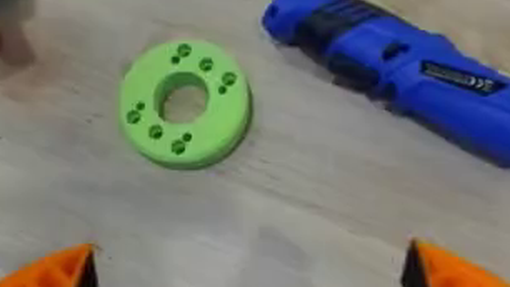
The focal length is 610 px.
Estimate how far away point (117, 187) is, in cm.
42.3
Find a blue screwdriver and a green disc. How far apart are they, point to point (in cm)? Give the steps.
Blue screwdriver: pixel (392, 60), depth: about 37.7 cm
Green disc: pixel (192, 144), depth: about 40.1 cm
Gap in the image plane: about 13.4 cm
Depth gap = 40.1 - 37.7 = 2.4 cm
Straight-line distance = sqrt(gap in the image plane^2 + depth gap^2) = sqrt(13.4^2 + 2.4^2) = 13.6 cm
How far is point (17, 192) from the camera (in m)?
0.43
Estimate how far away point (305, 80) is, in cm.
42.4
